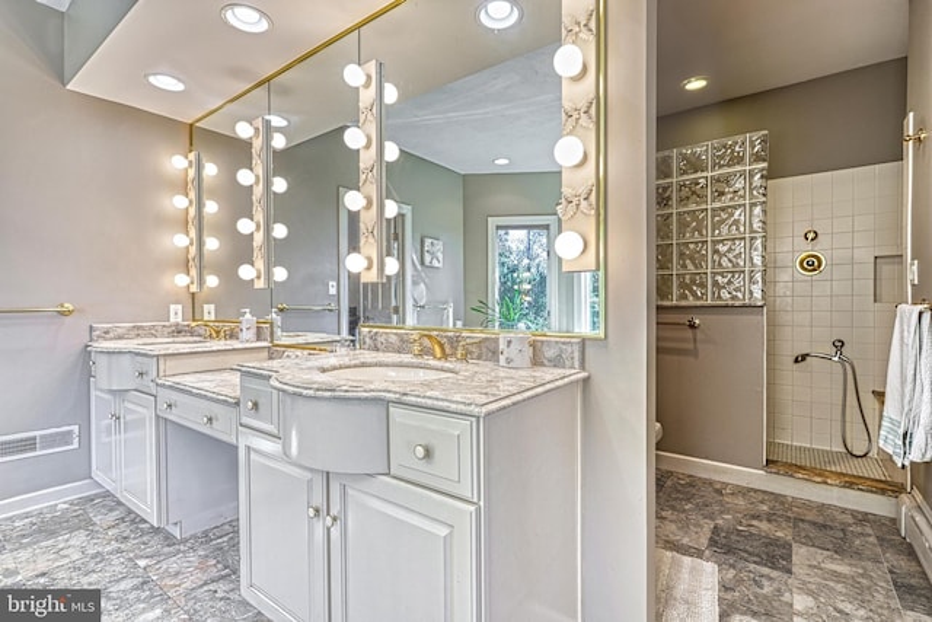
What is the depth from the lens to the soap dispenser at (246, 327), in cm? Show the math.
Edges: (248, 308), (247, 342)
Real span across the line of sight ≈ 18.8 cm
Span in the image = sqrt((248 - 247)^2 + (342 - 308)^2) = 34 px
Focal length ≈ 450 px
Depth = focal length * real span / span in the image = 450 * 18.8 / 34 = 248.8 cm
